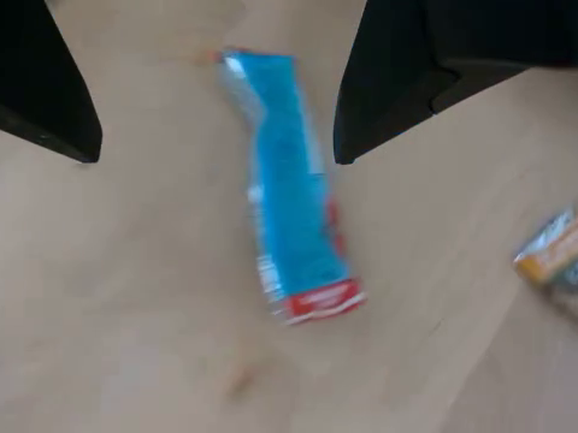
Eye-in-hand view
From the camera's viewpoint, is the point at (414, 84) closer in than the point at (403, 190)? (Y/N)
Y
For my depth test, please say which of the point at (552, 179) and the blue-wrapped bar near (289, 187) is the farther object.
Probably the point at (552, 179).
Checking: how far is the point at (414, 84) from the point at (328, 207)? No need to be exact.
Estimated: 4 in.
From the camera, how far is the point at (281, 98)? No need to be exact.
Approximately 7 in.
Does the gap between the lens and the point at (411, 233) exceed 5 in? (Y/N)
Y
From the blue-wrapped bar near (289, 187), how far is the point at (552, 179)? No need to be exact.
It comes to 5 in.
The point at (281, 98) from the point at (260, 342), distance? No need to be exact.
Just about 4 in.
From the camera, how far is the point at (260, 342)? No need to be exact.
I'd say 7 in.
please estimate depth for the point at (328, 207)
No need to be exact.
7 in, roughly.
